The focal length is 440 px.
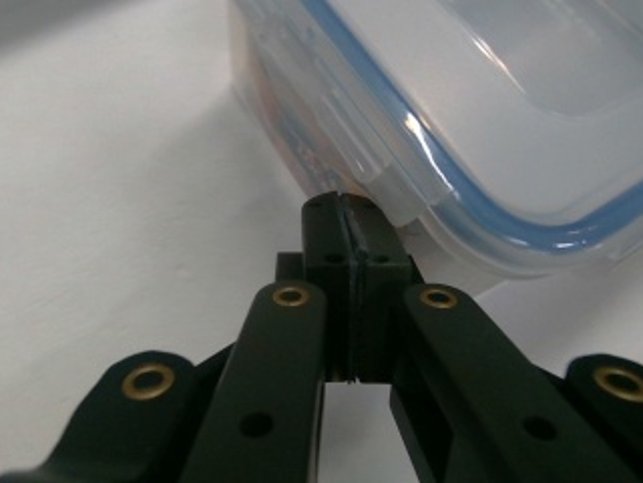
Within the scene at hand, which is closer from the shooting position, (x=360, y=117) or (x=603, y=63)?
(x=360, y=117)

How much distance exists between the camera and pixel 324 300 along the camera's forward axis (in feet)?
0.250

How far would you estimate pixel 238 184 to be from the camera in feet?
0.464

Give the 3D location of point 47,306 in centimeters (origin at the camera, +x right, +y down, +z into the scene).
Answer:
(-7.5, 1.8, 11.5)

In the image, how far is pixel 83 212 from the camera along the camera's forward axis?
0.128 meters

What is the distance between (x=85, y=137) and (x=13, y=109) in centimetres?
2.6

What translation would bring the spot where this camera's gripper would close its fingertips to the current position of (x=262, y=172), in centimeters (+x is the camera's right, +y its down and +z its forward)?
(-2.7, -3.0, 3.2)

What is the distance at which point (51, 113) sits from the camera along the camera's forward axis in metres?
0.140

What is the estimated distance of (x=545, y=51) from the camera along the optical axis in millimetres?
196

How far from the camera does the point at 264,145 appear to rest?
0.150 meters

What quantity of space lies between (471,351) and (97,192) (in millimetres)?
117

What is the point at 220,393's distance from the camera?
0.056 metres

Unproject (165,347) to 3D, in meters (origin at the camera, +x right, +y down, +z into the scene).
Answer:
(-0.042, 0.029, 0.116)

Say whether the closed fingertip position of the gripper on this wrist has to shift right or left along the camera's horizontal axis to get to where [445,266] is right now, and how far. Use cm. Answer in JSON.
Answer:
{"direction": "right", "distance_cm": 3.0}

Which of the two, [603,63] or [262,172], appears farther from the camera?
[603,63]

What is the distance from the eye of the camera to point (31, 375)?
0.108 meters

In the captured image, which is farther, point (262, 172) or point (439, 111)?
point (439, 111)

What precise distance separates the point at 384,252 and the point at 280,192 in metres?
0.064

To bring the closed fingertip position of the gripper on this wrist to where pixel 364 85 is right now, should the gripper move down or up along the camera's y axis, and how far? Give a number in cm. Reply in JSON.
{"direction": "up", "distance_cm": 4.0}

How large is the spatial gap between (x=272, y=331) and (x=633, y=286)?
0.143m

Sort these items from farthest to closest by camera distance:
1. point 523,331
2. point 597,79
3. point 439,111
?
point 597,79 → point 439,111 → point 523,331

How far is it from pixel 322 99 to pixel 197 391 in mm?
73

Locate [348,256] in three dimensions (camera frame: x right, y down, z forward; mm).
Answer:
(5, 3, 87)

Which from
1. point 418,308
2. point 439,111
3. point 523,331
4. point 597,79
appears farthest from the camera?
point 597,79

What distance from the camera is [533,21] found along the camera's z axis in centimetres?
20.3

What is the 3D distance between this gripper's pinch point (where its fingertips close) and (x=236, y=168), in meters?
0.056

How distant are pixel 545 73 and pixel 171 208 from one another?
6.54 inches
